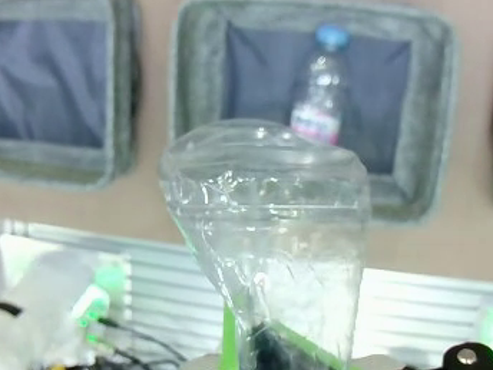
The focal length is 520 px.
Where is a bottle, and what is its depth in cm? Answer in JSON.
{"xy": [314, 115], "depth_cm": 53.8}
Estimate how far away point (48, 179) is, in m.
0.59
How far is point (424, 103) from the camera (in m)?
0.55
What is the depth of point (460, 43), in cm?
53.8
